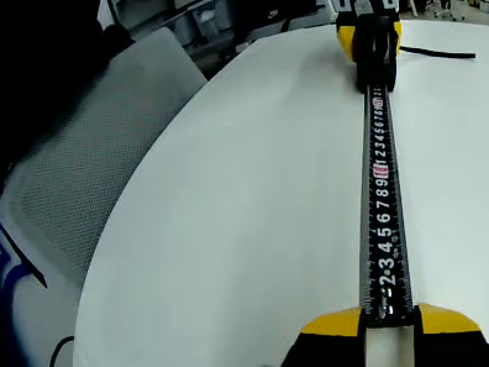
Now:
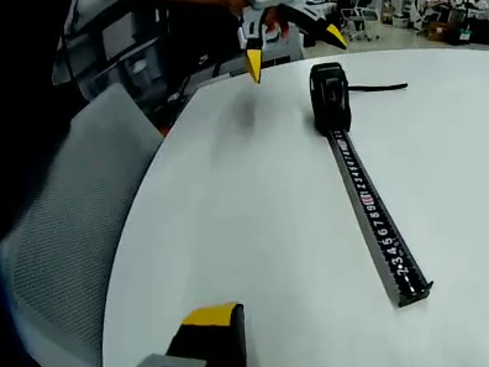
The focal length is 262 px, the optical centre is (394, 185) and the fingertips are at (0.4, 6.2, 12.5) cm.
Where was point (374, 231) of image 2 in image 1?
[372, 215]
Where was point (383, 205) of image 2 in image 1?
[397, 182]
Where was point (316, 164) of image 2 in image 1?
[347, 125]
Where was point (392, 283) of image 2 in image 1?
[365, 293]
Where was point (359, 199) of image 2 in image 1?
[370, 169]
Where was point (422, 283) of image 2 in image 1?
[406, 306]
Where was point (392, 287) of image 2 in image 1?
[364, 298]
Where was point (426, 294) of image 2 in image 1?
[409, 321]
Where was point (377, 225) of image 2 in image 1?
[379, 207]
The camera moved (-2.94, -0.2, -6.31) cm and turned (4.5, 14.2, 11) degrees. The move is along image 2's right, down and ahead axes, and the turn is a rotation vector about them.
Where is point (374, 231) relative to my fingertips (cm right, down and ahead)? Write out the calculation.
In image 1: (372, 215)
Lens distortion: small
Without the rotation = (372, 215) rotated by (-4.5, -14.2, -11) degrees = (312, 249)
Disparity in x = 312 - 374 = -62 px
Pixels from centre = 312 - 394 = -82 px
Depth = (focal length × move right - pixels from centre × move ahead) / disparity = (262 × (-2.94) - (-82) × (-6.31)) / (-62) = (-770.28 - 517.42) / (-62) = -1287.7 / (-62) = 20.8 cm
Right of the camera = (x - centre x) × depth / focal length = (374 - 394) × 20.8 / 262 = -1.6 cm
Down from the camera = (y - centre y) × depth / focal length = (231 - 185) × 20.8 / 262 = 3.7 cm
From the fingertips = (right, down, depth) - fingertips = (-1.6, 3.7, 20.8) - (0.4, 6.2, 12.5) = (-2.0, -2.5, 8.3) cm
Would closing now pinch that exact spot? no
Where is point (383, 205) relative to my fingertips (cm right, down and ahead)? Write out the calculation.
In image 1: (397, 182)
Lens distortion: small
Without the rotation = (397, 182) rotated by (-4.5, -14.2, -11) degrees = (333, 209)
Disparity in x = 333 - 383 = -50 px
Pixels from centre = 333 - 394 = -61 px
Depth = (focal length × move right - pixels from centre × move ahead) / disparity = (262 × (-2.94) - (-61) × (-6.31)) / (-50) = (-770.28 - 384.91) / (-50) = -1155.19 / (-50) = 23.1 cm
Right of the camera = (x - centre x) × depth / focal length = (383 - 394) × 23.1 / 262 = -1.0 cm
Down from the camera = (y - centre y) × depth / focal length = (205 - 185) × 23.1 / 262 = 1.8 cm
From the fingertips = (right, down, depth) - fingertips = (-1.0, 1.8, 23.1) - (0.4, 6.2, 12.5) = (-1.4, -4.4, 10.6) cm
Would closing now pinch that exact spot? no
